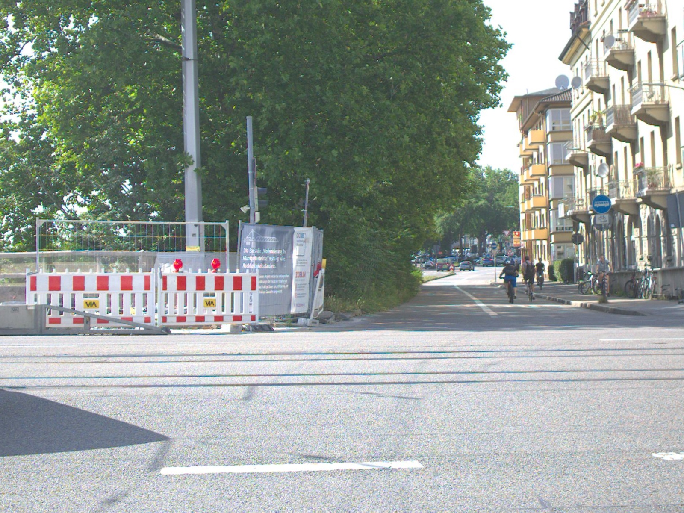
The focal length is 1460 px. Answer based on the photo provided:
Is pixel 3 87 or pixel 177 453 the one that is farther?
pixel 3 87

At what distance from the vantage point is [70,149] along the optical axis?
120ft

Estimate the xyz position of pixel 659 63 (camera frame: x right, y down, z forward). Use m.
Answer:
(13.93, -8.38, 64.41)

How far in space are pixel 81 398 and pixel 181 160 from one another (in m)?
22.3

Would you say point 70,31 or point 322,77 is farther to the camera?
point 70,31

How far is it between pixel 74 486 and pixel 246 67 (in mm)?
26813

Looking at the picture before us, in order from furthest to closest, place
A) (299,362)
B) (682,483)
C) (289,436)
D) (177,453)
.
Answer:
(299,362)
(289,436)
(177,453)
(682,483)

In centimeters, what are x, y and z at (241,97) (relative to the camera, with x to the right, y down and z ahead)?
(-235, -367, 3403)

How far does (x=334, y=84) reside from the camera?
3372 centimetres

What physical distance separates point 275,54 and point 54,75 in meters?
8.53

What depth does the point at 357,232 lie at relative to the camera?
35628 millimetres

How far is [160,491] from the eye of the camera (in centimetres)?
846

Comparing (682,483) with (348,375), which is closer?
(682,483)

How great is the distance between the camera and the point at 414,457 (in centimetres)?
950

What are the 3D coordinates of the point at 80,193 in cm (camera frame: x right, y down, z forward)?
(-715, -171, 3994)

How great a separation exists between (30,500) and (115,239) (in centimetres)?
2715

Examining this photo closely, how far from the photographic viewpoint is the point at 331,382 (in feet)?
45.0

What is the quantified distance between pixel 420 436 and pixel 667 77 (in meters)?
53.8

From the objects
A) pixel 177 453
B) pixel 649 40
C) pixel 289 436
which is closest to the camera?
pixel 177 453

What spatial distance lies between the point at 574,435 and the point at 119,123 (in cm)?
3071

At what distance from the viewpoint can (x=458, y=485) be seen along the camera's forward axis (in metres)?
8.56

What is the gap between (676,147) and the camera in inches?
2379

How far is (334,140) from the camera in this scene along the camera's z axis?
33821 mm
